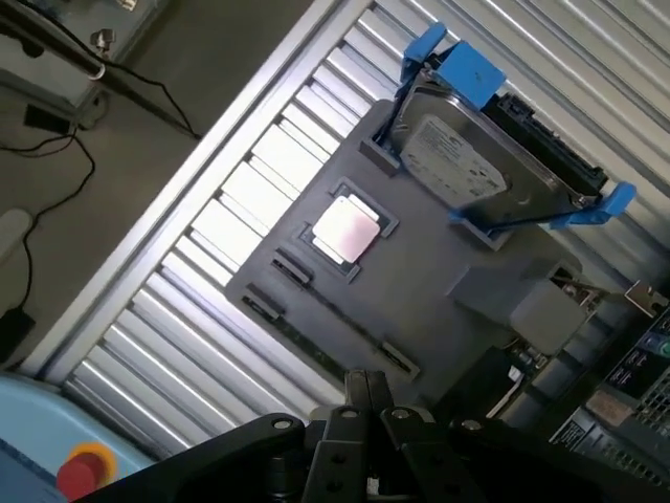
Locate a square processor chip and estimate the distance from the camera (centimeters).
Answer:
(345, 228), 31.9 centimeters

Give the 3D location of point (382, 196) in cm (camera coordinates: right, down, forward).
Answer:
(3.9, -4.8, 33.1)

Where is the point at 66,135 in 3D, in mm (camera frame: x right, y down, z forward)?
(-823, -370, 1252)

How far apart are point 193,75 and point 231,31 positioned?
0.168 m

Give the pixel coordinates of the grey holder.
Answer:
(420, 283)

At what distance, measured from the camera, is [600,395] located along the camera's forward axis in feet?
1.033

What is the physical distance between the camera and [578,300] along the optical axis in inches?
10.43

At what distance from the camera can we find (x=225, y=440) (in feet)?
0.304

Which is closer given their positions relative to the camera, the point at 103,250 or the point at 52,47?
the point at 52,47

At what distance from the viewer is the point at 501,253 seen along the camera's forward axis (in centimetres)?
33.2

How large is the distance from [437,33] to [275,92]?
0.649ft

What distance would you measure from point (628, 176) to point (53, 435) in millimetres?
502

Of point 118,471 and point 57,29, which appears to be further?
point 57,29

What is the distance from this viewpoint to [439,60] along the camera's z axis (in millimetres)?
181

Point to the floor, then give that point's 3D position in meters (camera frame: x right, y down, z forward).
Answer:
[64,158], at (-0.831, -0.300, 1.255)

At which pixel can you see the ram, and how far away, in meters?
(341,340), 0.336 meters

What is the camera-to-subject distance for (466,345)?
0.334 metres

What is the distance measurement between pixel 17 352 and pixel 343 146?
1.420 meters

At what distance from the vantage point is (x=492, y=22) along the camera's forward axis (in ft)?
1.103

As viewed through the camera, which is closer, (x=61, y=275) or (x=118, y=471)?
(x=118, y=471)

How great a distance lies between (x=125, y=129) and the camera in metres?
1.242
